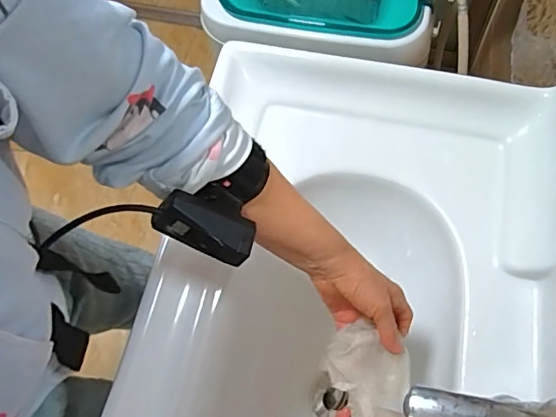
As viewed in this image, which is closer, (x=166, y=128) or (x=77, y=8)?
(x=77, y=8)

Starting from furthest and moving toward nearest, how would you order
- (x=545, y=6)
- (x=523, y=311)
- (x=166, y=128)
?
1. (x=545, y=6)
2. (x=523, y=311)
3. (x=166, y=128)

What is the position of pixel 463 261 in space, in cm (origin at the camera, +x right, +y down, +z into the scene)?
(23.2, 6.5, 59.4)

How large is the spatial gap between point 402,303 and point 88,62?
0.37m

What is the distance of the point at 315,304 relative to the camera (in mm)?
725

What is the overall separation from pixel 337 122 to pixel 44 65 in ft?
1.45

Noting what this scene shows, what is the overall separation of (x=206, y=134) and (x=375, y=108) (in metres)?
0.35

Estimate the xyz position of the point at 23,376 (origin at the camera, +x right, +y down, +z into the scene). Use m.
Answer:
(-0.153, 0.101, 0.362)

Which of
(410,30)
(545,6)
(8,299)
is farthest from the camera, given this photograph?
(410,30)

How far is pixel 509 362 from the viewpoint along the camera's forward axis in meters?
0.54

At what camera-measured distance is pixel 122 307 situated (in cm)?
87.0

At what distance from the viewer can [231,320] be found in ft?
2.44

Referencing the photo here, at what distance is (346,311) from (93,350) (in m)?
1.01

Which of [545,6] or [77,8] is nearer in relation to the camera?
[77,8]

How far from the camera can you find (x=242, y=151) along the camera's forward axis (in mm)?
393

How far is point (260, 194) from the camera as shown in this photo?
1.363 ft

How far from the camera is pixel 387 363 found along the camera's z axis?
1.612ft

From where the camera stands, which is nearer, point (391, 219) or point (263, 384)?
point (391, 219)

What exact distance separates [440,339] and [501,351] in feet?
0.25

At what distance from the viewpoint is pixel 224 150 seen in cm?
37.6

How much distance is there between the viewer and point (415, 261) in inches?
24.54

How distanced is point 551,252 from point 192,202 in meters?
0.47

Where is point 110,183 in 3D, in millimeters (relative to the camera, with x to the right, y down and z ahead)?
(-113, -20, 378)
